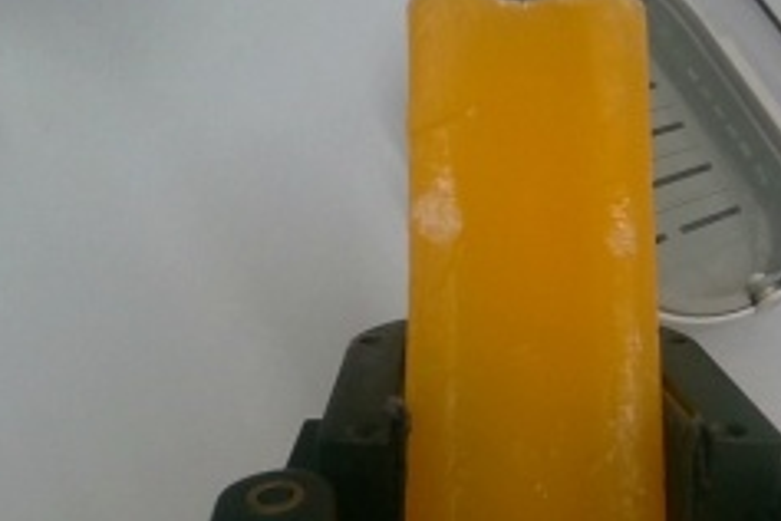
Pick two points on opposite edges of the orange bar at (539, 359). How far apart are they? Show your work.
Real span ≈ 2.9 cm
Opposite edges: (405, 362), (655, 357)
Span in the image = √((655 - 405)² + (362 - 357)²) = 250 px
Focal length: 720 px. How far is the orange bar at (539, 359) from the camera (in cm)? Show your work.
Distance from the camera = focal length × real span / span in the image = 720 × 2.9 / 250 = 8.4 cm
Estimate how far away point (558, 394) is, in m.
0.080
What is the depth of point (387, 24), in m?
0.265
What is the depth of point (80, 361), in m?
0.230
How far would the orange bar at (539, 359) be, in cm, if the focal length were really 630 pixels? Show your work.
Distance from the camera = focal length × real span / span in the image = 630 × 2.9 / 250 = 7.3 cm
